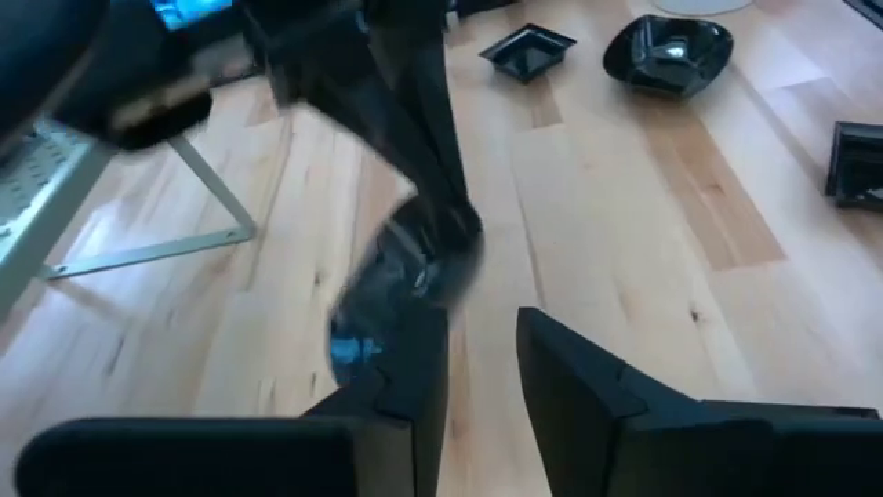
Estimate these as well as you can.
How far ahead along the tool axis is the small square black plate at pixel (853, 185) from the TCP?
141 millimeters
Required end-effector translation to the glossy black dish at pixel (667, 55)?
right by 150 millimeters, up by 80 millimeters and forward by 254 millimeters
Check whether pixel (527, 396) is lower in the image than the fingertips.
yes
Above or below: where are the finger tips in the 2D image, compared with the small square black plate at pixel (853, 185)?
below
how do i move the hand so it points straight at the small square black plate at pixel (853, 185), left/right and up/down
right by 210 millimeters and up by 8 millimeters
